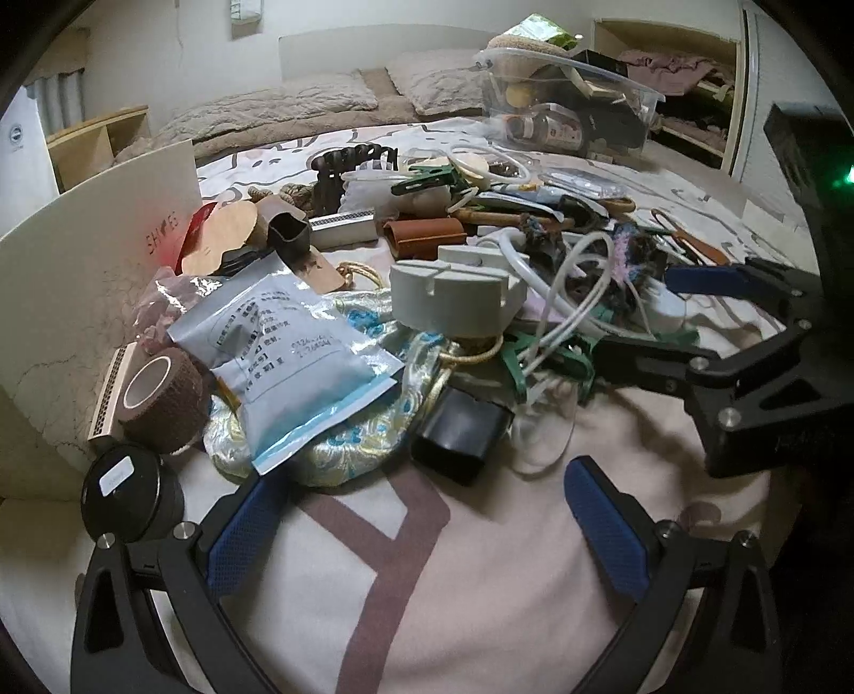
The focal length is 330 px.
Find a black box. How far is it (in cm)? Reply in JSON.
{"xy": [458, 433], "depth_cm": 9.2}
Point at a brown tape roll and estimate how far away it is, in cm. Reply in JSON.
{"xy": [159, 401], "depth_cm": 9.3}
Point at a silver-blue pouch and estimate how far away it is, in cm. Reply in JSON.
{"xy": [299, 363], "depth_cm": 11.5}
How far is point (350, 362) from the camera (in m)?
0.12
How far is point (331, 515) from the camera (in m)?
0.09
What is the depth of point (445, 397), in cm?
10.0
